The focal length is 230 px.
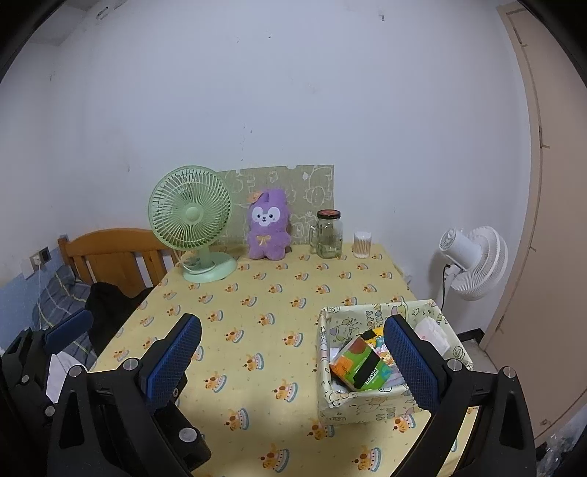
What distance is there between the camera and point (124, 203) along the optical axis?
0.764 m

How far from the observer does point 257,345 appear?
400mm

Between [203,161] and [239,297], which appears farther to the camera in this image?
[203,161]

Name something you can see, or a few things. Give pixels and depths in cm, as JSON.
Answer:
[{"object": "box", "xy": [371, 316], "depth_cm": 33.4}, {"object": "packet", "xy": [354, 363], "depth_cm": 24.6}]

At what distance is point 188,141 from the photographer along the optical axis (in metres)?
0.675

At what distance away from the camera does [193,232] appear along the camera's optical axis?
20.46 inches

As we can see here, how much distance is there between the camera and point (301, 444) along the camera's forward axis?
22.1 cm

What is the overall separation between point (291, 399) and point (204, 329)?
248mm

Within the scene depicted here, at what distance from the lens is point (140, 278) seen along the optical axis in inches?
35.44

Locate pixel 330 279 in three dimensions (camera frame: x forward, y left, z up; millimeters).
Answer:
(600, -105, -72)

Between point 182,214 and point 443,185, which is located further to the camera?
point 443,185

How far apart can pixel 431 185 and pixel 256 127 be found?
669 mm

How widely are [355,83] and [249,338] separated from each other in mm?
814

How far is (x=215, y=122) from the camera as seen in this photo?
2.138 ft

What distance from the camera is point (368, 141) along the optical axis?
670mm

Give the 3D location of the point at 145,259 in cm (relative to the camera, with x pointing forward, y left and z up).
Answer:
(84.8, 64.4, -3.1)

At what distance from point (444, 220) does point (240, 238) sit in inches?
32.36
